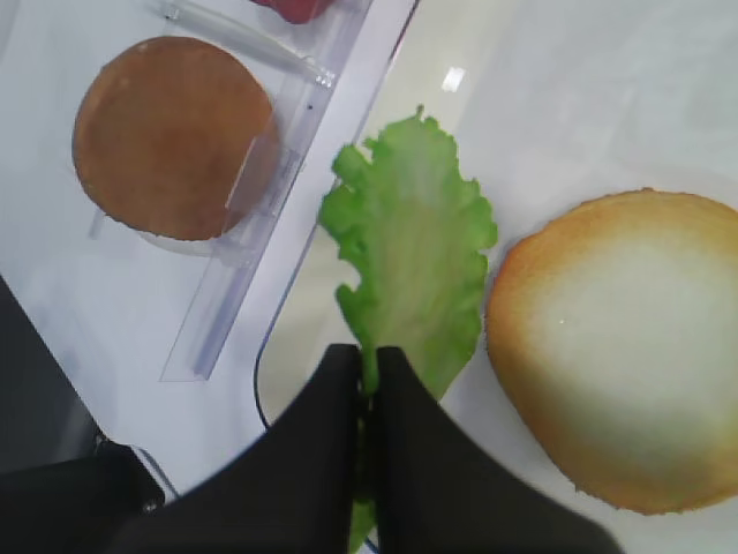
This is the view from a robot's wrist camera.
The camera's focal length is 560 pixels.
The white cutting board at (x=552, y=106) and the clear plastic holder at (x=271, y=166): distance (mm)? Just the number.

145

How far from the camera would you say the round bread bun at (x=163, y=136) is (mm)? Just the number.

253

